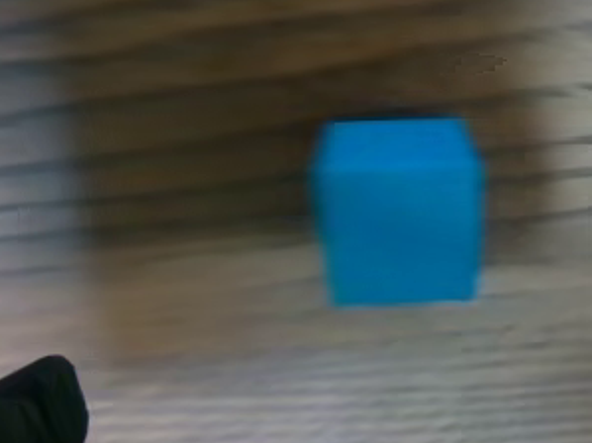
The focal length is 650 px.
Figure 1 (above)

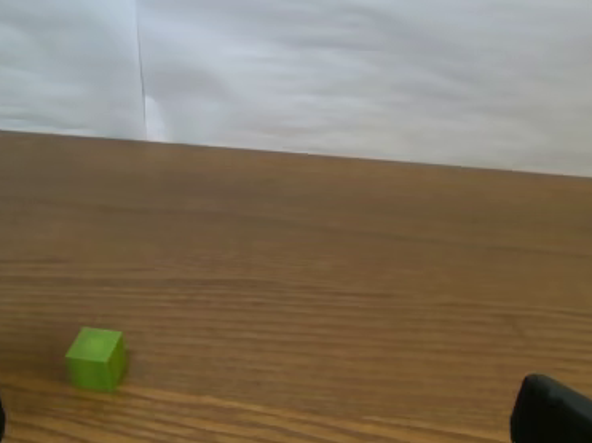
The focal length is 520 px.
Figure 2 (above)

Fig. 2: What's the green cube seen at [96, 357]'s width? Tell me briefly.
Roughly 0.036 meters.
